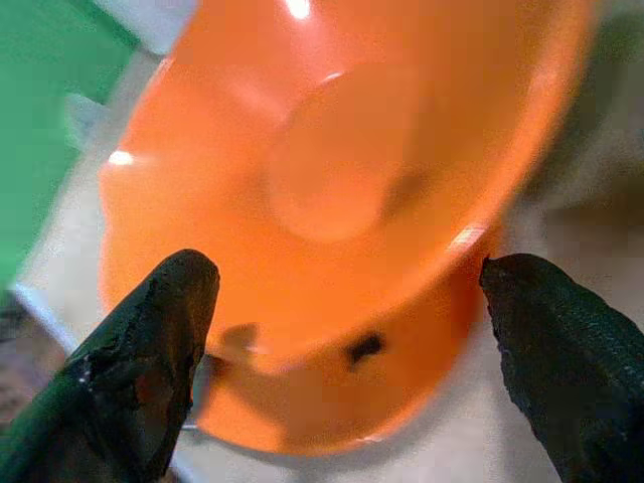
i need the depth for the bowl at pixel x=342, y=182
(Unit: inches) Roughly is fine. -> ~7 inches
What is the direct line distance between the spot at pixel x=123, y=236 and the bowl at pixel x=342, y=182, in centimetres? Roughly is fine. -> ~10 centimetres
